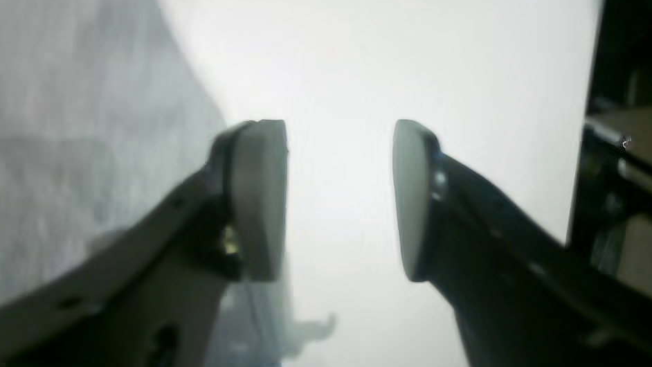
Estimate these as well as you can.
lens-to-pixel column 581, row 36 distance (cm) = 35.3
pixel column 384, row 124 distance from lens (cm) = 26.5
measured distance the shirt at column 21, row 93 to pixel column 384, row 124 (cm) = 20.0
